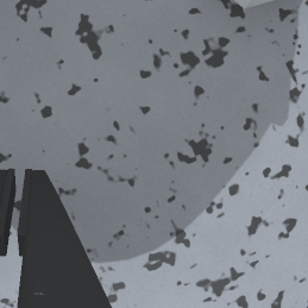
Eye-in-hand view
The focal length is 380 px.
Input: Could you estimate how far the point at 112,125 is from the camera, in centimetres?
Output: About 10.5 centimetres.
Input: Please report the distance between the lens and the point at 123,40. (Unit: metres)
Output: About 0.103 metres.
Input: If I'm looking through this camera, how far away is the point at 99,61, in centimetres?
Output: About 10.3 centimetres.
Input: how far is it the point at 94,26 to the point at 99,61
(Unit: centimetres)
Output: About 1.0 centimetres.
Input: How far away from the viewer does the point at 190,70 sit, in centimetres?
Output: About 10.5 centimetres.
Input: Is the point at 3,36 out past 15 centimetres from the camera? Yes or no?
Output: No.
